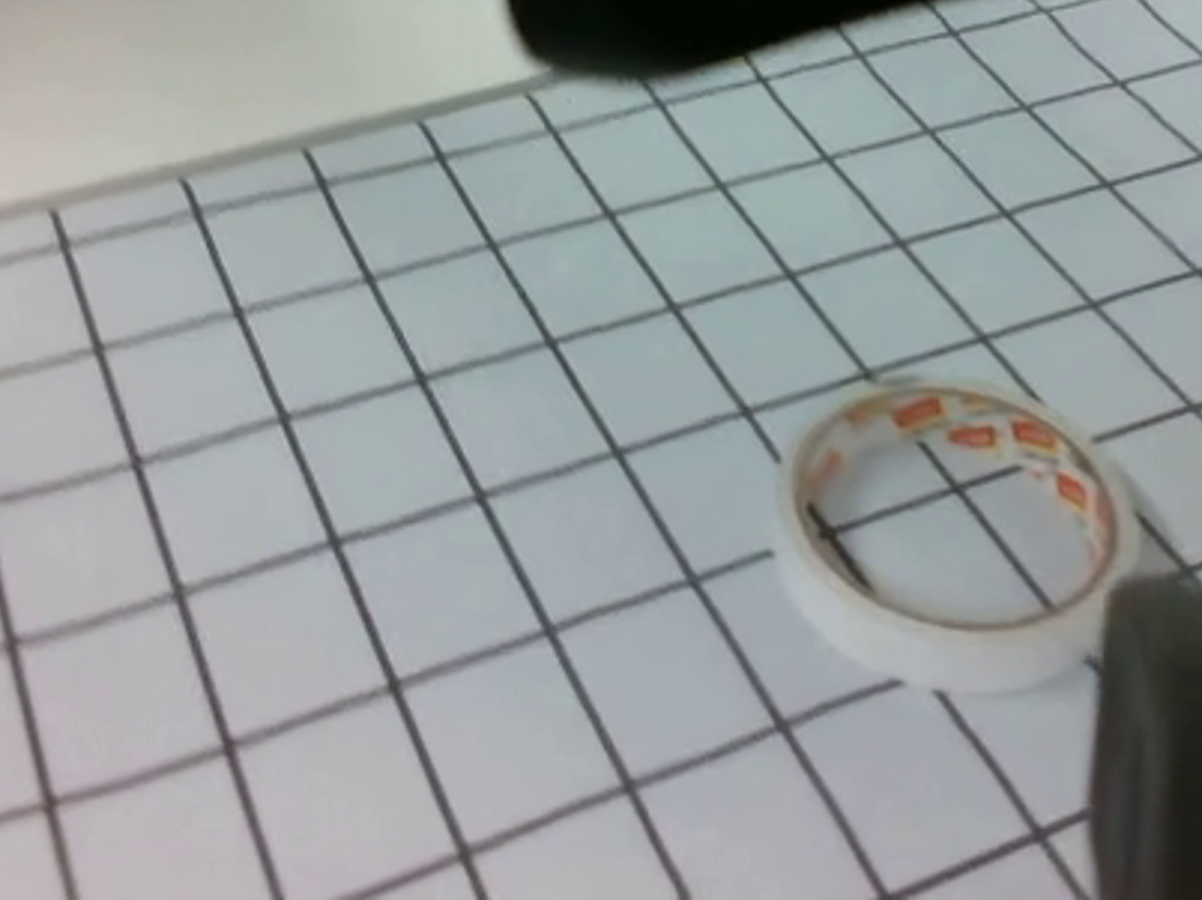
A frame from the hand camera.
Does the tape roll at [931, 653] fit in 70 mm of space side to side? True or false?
False
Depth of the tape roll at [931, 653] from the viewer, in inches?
17.1 in
